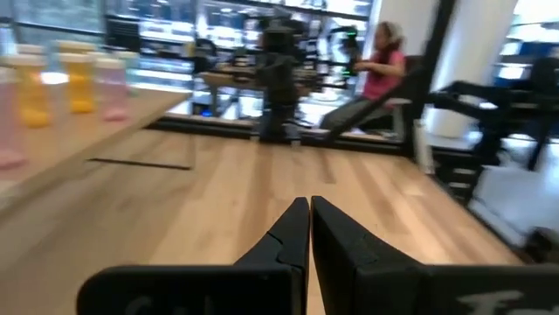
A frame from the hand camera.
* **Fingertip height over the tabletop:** 19 cm
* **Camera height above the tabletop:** 25 cm
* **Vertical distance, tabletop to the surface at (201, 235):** 0 cm
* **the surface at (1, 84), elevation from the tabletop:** 21 cm
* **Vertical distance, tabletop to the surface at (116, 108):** 16 cm
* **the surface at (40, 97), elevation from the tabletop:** 18 cm
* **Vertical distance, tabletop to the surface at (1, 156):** 16 cm
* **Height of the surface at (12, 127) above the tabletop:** 18 cm
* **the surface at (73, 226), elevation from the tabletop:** 0 cm
